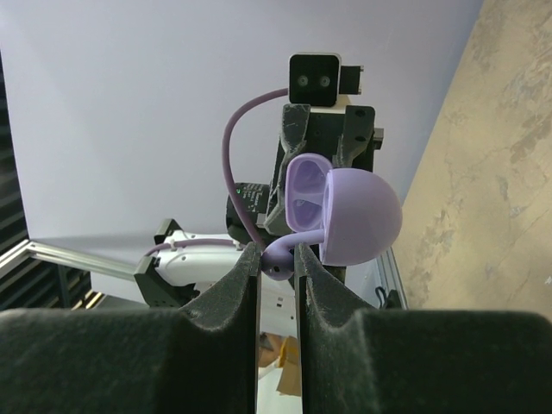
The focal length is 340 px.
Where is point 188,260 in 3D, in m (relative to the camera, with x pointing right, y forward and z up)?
(-0.115, 0.419, -0.061)

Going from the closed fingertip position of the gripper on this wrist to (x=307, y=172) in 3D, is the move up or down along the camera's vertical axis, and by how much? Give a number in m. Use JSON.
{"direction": "up", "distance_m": 0.033}

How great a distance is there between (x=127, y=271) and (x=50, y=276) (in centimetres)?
245.7

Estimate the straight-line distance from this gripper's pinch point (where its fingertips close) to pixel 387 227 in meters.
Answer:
0.047

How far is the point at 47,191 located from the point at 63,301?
8.730 ft

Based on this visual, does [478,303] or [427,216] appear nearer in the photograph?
[478,303]

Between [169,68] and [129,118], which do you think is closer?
[169,68]

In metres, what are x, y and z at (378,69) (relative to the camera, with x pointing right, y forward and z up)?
(0.182, 0.634, 0.268)

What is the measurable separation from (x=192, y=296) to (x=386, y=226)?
0.413 meters

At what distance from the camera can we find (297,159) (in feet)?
0.477

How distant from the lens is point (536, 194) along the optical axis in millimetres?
322

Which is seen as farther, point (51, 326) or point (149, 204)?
point (149, 204)

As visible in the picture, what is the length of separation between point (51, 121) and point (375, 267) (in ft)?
2.689

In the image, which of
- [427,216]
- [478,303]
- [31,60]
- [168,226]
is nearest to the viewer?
[478,303]

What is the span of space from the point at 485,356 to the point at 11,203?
10.507 ft

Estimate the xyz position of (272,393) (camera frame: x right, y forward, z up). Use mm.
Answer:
(-28, 1066, -577)

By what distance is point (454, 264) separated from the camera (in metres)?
0.445

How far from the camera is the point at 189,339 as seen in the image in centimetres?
4.1

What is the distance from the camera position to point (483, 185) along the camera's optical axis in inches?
16.49

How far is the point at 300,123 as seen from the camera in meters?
0.242

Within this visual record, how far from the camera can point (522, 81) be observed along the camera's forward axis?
383 millimetres

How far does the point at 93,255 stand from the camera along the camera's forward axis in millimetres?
951

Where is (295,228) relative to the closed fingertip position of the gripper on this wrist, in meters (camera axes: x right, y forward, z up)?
(0.008, 0.017, 0.007)

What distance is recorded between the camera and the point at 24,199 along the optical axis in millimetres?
891

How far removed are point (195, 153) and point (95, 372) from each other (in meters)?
0.766

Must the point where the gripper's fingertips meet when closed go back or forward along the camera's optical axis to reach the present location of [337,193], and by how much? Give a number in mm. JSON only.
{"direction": "back", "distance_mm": 21}

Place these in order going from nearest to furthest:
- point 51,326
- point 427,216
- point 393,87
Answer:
point 51,326 → point 427,216 → point 393,87
